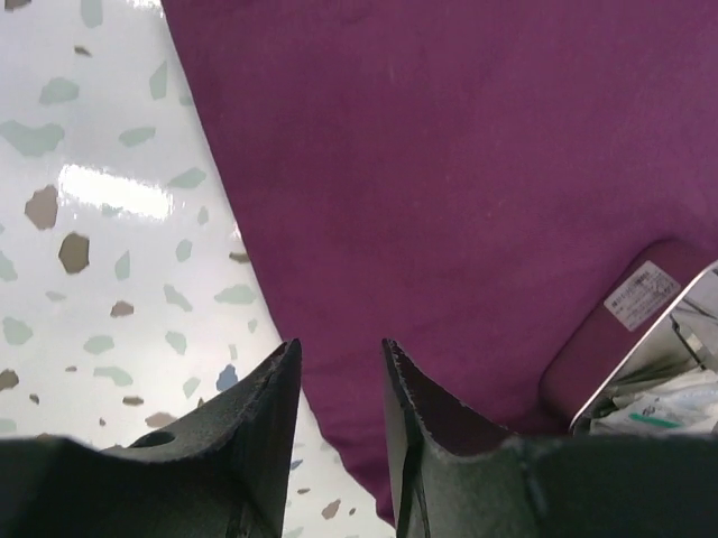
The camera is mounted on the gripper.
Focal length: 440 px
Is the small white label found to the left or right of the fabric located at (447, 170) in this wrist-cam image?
Right.
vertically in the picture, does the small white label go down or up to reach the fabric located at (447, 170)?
Up.
